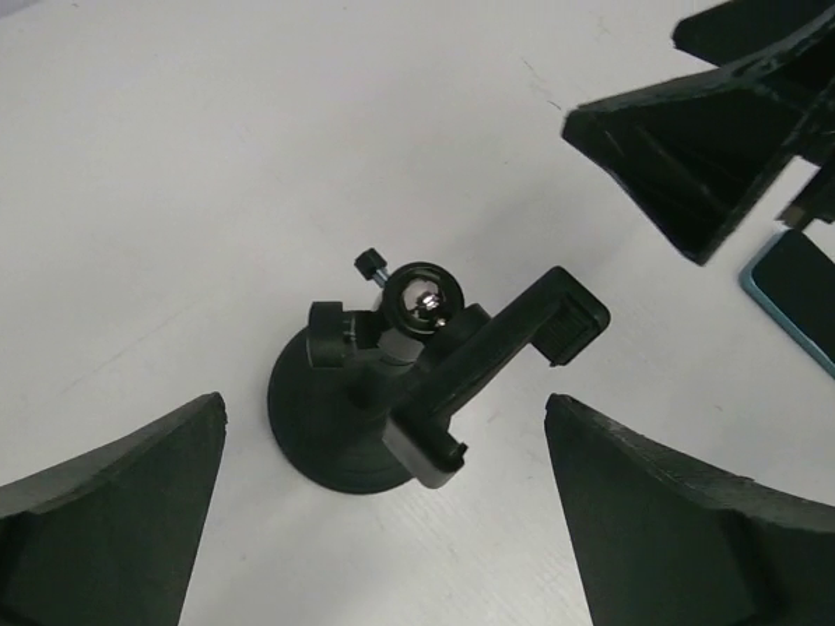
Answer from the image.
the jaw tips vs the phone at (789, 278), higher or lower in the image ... lower
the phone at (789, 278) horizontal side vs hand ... right
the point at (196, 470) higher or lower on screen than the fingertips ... lower
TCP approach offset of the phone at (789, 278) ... 0.211 m
